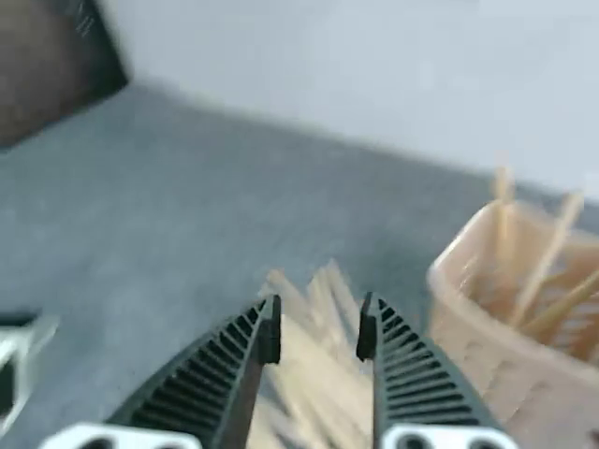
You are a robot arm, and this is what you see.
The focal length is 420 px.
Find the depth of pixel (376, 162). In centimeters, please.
Approximately 52.8 cm.
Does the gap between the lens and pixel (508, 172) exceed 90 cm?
No.
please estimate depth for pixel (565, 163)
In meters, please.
Approximately 0.434 m.
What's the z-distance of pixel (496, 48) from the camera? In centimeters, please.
Approximately 39.9 cm.
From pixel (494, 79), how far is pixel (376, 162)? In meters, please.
Approximately 0.161 m.
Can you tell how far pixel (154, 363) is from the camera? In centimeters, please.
Approximately 34.3 cm.
